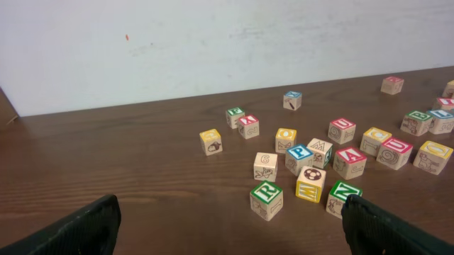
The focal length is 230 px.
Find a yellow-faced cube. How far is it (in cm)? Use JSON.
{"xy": [286, 134], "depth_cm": 37.0}
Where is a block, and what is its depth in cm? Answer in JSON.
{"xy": [267, 194], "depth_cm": 27.1}
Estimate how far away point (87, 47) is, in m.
0.54
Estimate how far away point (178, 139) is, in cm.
44.5
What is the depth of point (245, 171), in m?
0.35
